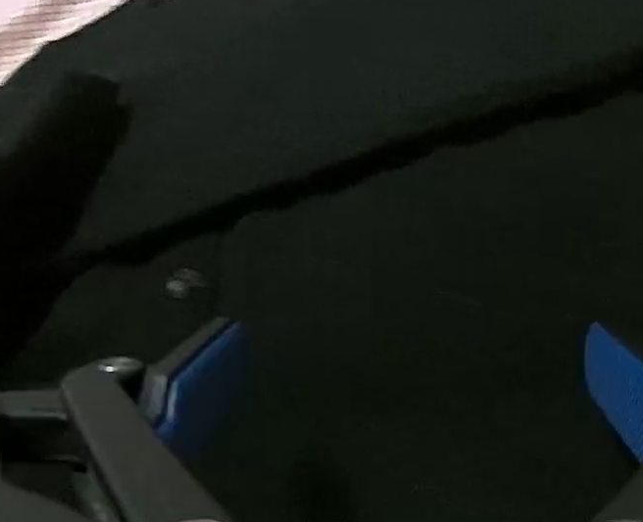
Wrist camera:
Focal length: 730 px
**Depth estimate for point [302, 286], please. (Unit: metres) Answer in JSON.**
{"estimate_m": 0.215}

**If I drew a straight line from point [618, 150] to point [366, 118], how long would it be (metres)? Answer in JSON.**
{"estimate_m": 0.089}

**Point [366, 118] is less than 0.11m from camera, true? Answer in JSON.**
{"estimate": false}

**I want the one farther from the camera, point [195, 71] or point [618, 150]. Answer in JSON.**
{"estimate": "point [195, 71]"}

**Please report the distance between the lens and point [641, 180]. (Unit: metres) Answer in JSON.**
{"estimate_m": 0.179}

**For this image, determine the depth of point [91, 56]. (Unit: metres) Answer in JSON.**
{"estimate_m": 0.423}

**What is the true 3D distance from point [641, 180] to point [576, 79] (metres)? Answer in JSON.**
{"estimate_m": 0.044}

